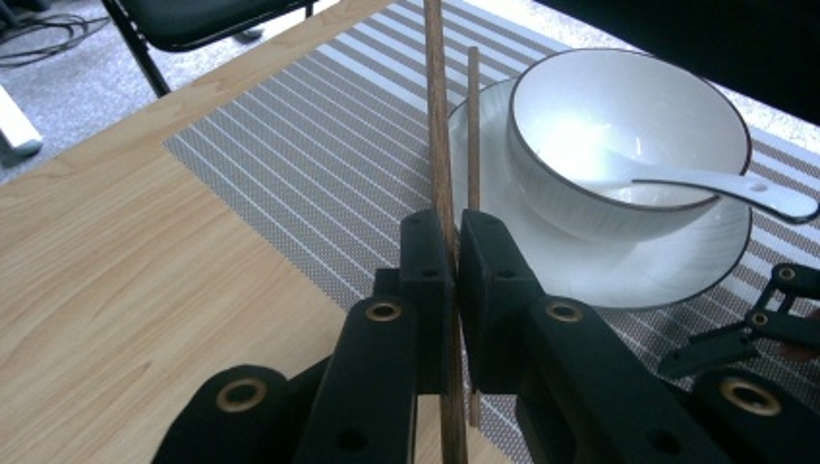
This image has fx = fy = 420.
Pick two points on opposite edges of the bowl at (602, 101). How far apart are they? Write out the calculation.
Physical size ≈ 11.1 cm
Opposite edges: (511, 145), (749, 145)
Apparent size = 749 - 511 = 238 px
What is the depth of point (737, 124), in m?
0.205
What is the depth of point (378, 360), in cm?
6.1
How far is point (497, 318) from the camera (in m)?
0.078
